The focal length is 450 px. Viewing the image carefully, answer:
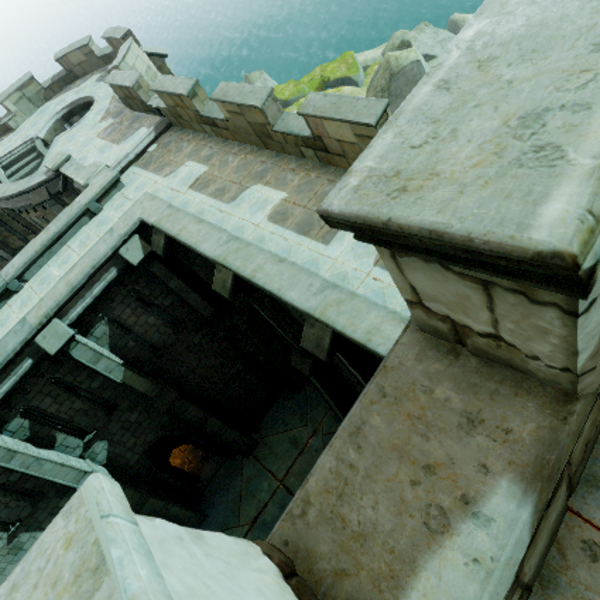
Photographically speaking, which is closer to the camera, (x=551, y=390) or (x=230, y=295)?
(x=551, y=390)

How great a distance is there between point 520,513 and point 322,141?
1054 centimetres

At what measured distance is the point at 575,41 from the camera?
983 mm

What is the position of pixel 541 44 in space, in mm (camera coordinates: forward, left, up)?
(1051, -622, 659)

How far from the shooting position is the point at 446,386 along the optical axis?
1578 millimetres

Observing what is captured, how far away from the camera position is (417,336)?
176cm

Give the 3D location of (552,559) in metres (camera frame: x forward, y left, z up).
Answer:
(1.86, -0.99, -0.99)

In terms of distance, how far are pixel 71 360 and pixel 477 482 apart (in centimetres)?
1459

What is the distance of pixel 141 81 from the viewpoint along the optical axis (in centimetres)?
1623

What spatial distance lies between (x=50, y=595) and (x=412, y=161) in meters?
1.15

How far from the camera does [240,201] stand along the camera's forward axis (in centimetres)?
1244

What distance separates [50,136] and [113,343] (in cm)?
1393

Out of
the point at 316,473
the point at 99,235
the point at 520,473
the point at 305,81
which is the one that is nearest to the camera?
the point at 520,473

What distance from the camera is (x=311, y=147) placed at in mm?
11394

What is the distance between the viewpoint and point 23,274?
48.9ft

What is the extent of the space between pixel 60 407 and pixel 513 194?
51.9 feet

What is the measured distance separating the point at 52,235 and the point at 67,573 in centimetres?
1612

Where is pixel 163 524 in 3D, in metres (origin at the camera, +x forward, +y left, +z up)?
(1.15, 0.31, -0.51)

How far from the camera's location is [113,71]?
686 inches

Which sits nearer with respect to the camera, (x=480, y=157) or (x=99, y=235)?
(x=480, y=157)

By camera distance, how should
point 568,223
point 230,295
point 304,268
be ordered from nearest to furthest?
point 568,223
point 304,268
point 230,295

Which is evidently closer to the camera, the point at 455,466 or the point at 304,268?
the point at 455,466

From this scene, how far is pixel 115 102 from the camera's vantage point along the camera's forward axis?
65.2 feet
